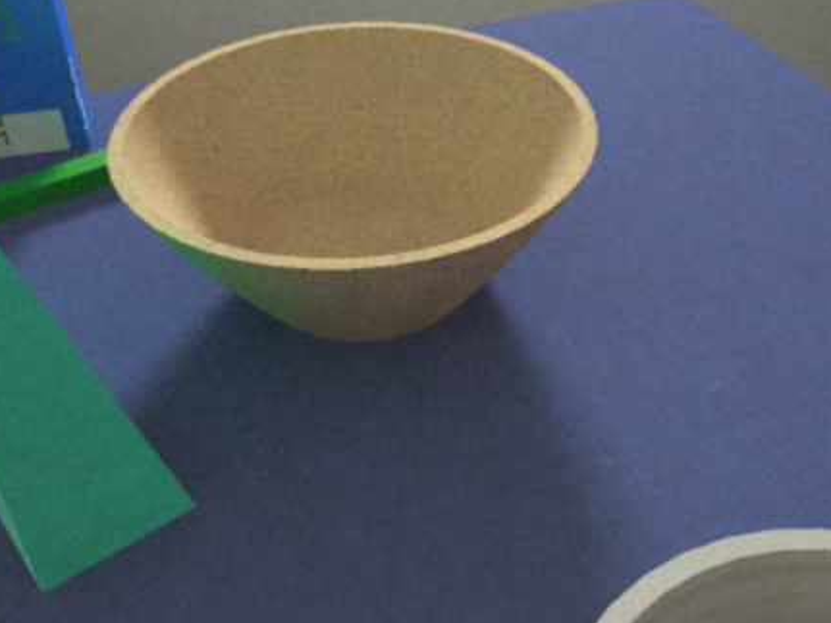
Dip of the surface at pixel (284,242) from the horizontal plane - 0°
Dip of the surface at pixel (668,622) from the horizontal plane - 84°
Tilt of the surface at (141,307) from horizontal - 0°
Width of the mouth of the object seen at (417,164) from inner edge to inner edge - 138 mm
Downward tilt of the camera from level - 40°
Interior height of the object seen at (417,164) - 49 mm
